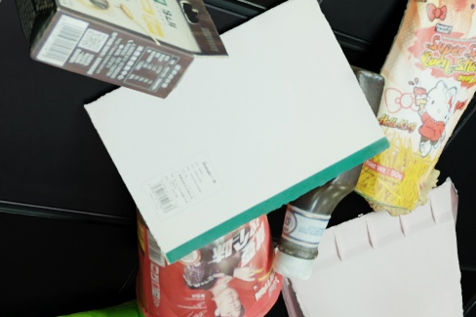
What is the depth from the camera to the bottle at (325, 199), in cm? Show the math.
Edge pixels: (379, 74), (283, 276)
True size across the line of sight ≈ 20.0 cm
Size in pixels = sqrt((379 - 283)^2 + (276 - 74)^2) = 224 px
Focal length ≈ 900 px
Depth = focal length * true size / size in pixels = 900 * 20.0 / 224 = 80.4 cm
